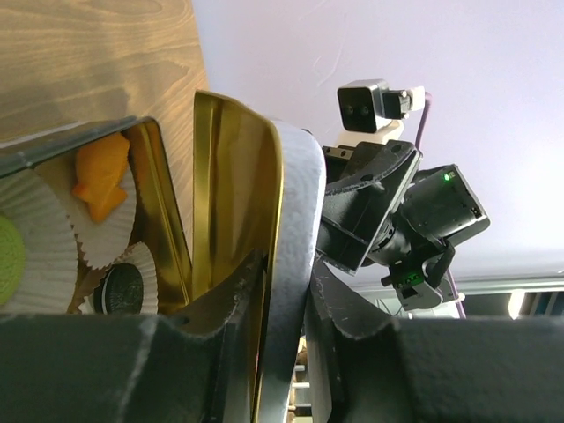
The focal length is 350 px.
<question>Could you estimate how far the orange cookie seen at (101,176) is from the camera (mm)? Number only.</question>
<answer>213</answer>
<question>I'd like the distance from the camera to the point at (152,97). (in mm) Number only.</question>
<answer>350</answer>
<question>Where along the depth axis is the point at (330,87), counting from the camera (mm)? Number only.</question>
<answer>593</answer>
